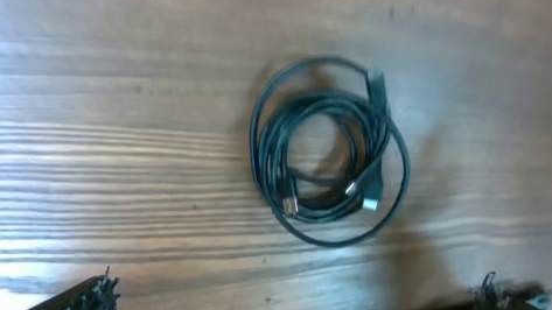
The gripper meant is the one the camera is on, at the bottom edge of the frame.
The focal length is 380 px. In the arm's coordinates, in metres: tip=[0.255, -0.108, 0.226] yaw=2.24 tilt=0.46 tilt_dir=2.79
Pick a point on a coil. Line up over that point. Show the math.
Coil: pixel (328, 149)
Where the gripper would land: (185, 147)
Error right in the picture ≈ 0.135 m
Error up in the picture ≈ -0.010 m
Picture right, in the arm's axes = (cos(yaw), sin(yaw)) = (cos(2.24), sin(2.24)) = (-0.620, 0.784)
Picture up, in the arm's axes = (-sin(yaw), cos(yaw)) = (-0.784, -0.620)
Move = error right · picture right + error up · picture up = 0.135 · (-0.620, 0.784) + (-0.010) · (-0.784, -0.620) = (-0.076, 0.112) m
Goal = tip + move = (0.255, -0.108) + (-0.076, 0.112) = (0.179, 0.004) m
Distance to move = √((-0.076)² + 0.112²) = 0.135 m
Lined up already (within 0.02 m)? 0.135 ≥ 0.02, so no
